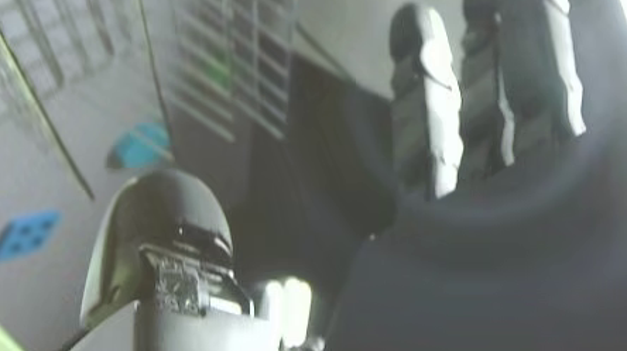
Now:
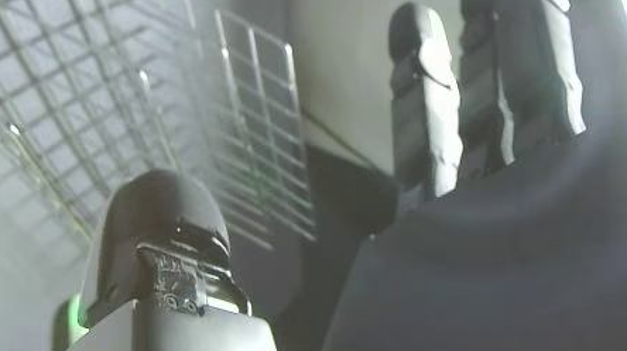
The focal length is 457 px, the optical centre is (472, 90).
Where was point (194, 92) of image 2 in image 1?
out of view
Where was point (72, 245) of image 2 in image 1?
out of view
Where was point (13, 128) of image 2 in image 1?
out of view
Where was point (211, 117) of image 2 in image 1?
out of view
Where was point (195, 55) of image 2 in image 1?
out of view
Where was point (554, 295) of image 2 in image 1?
on the gripper
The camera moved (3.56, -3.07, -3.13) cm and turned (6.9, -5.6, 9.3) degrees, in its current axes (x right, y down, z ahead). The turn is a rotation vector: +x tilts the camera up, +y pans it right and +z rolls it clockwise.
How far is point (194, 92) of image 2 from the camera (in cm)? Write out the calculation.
Same point in image 1: out of view, so can't triangulate
Estimated depth ≈ 39.9 cm
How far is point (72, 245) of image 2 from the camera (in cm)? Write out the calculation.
Same point in image 1: out of view, so can't triangulate
Estimated depth ≈ 35.1 cm
